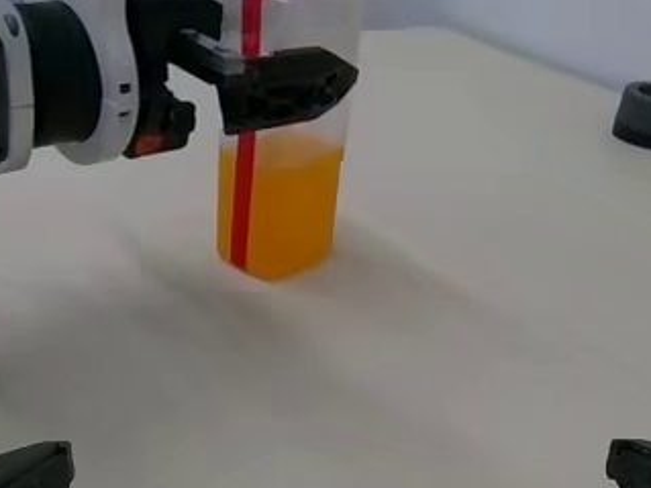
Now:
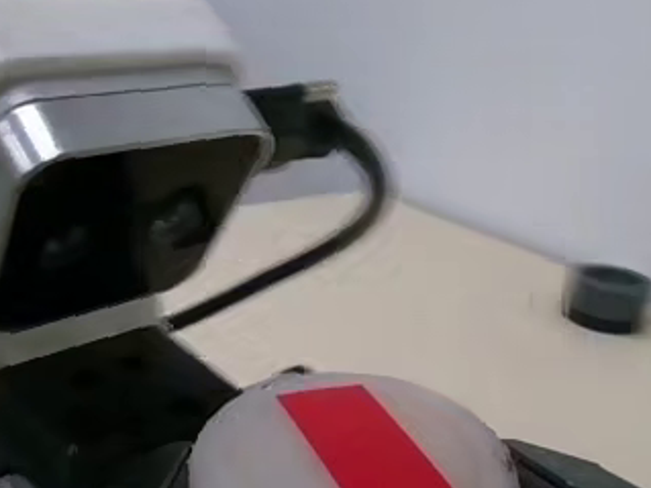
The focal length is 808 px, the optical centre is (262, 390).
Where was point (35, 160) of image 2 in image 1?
out of view
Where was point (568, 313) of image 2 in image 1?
[619, 131]
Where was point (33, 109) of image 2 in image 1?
out of view
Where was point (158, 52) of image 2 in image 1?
out of view
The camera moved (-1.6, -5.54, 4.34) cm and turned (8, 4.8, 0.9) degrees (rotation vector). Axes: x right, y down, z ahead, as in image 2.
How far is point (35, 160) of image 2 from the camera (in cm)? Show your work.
In image 1: out of view, so can't triangulate
Estimated depth ≈ 10.4 cm
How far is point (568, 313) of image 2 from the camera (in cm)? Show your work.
In image 1: (619, 131)
Lens distortion: small
With the camera's turn undone = (619, 131) rotated by (-8, -4.8, -0.9) degrees = (527, 252)
Disparity in y = 252 - 313 = -61 px
Pixels from centre = 252 - 390 = -138 px
Depth = (focal length × move down - pixels from centre × move ahead) / disparity = (808 × (-5.54) - (-138) × 4.34) / (-61) = (-4476.32 - (-598.92)) / (-61) = -3877.4 / (-61) = 63.6 cm
